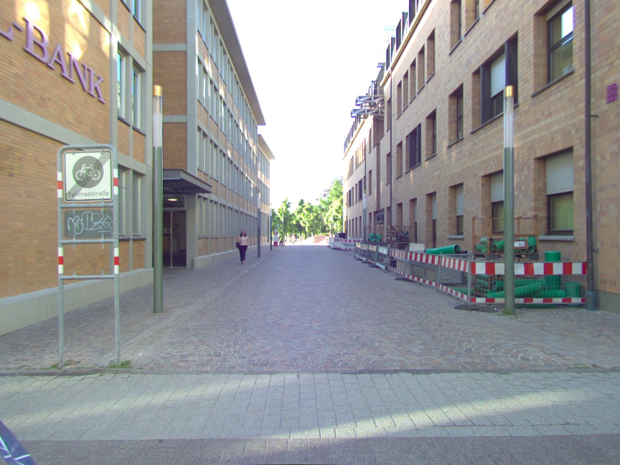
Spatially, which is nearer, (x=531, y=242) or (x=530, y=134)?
(x=531, y=242)

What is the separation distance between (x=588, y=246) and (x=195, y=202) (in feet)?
47.6

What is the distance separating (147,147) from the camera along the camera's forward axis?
12091 mm

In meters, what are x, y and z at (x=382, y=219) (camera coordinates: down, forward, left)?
(-0.99, 30.46, -5.67)

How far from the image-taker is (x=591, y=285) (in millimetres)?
8324

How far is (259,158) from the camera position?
49546 millimetres

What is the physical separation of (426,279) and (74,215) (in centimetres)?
942

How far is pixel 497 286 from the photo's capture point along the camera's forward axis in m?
8.82

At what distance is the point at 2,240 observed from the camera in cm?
618

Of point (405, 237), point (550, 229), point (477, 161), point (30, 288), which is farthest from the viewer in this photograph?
point (405, 237)

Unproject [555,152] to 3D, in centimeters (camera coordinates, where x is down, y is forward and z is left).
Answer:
(-195, 990, -616)

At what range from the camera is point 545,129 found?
32.9 ft

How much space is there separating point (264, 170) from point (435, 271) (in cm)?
4453

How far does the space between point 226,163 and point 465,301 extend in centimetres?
1916

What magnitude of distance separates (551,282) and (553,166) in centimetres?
320

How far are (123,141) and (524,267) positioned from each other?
10.5 m

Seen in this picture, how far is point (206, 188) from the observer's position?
1657 cm

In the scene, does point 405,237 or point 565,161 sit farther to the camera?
point 405,237

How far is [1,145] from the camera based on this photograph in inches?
243

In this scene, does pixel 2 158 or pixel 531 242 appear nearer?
pixel 2 158

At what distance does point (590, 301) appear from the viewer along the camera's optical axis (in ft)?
26.9

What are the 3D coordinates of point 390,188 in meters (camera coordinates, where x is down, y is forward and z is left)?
(-2.92, 26.25, -5.43)

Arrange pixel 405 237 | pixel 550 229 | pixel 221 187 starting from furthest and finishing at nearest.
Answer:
pixel 221 187 → pixel 405 237 → pixel 550 229
